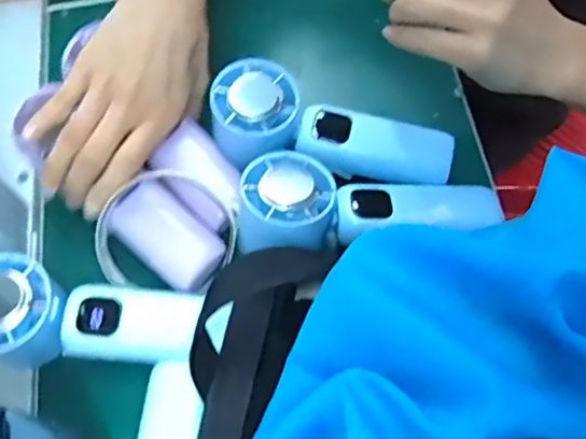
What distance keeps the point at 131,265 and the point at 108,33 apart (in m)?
0.140

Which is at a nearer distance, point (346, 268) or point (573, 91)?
point (346, 268)

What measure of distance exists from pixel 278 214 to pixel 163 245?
0.083m

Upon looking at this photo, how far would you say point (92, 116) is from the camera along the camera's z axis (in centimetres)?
36.3

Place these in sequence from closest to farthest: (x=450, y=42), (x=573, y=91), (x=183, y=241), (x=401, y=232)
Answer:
(x=401, y=232) → (x=450, y=42) → (x=573, y=91) → (x=183, y=241)

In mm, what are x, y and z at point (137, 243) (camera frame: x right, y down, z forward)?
(-95, 15, 381)

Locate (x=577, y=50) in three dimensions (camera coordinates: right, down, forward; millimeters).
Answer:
(158, -94, 341)

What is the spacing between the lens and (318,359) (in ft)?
0.889

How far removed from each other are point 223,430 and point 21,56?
32.8 centimetres

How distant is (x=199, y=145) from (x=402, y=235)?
7.22 inches

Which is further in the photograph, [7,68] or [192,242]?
[7,68]

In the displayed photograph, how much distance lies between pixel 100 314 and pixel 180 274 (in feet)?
0.168

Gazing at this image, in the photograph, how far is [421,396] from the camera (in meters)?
0.226

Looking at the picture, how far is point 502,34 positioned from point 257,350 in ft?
0.662

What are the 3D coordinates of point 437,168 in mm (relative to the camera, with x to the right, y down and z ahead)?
(91, -32, 386)

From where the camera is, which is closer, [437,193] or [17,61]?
[437,193]

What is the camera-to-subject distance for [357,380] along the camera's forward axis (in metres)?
0.235

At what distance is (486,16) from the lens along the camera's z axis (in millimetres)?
296

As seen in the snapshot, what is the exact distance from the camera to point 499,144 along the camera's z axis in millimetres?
662

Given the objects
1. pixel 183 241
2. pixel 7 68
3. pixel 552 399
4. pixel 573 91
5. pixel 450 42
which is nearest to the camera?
pixel 552 399

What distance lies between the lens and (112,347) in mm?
347

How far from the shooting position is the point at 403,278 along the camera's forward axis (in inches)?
10.32

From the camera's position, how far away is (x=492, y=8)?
294 millimetres
